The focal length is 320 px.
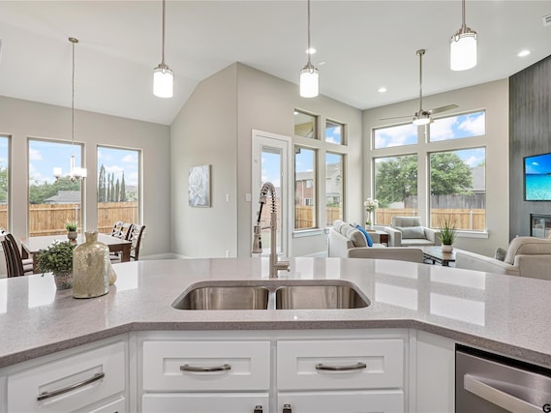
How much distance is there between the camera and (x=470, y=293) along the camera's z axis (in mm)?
1248

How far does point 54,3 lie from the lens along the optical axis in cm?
358

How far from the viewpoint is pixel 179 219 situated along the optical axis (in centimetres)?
642

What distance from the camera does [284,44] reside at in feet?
14.9

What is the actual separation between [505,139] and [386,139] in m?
2.41

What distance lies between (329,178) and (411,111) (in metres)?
2.37

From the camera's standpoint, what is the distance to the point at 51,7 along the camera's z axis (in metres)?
3.66

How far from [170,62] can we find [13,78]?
88.8 inches

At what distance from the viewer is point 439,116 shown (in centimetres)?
672

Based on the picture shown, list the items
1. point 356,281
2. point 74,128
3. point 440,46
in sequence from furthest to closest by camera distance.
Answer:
point 74,128 > point 440,46 > point 356,281

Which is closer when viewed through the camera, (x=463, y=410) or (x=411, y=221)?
(x=463, y=410)

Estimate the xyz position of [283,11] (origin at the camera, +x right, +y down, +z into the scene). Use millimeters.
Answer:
(93, -2302, 3708)

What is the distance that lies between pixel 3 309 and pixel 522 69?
7.26m

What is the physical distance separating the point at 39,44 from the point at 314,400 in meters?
5.57

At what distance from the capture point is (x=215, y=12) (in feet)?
12.2

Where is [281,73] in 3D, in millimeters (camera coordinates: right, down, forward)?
(105, -2344, 5565)

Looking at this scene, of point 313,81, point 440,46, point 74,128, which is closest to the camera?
point 313,81

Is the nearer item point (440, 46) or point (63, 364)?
point (63, 364)

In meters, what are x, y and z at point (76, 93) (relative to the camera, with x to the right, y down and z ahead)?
(-3.30, -1.88, 5.30)

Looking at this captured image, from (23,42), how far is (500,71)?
742 centimetres

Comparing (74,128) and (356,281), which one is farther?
(74,128)

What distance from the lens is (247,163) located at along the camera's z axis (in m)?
5.16

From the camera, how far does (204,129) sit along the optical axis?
18.8 feet
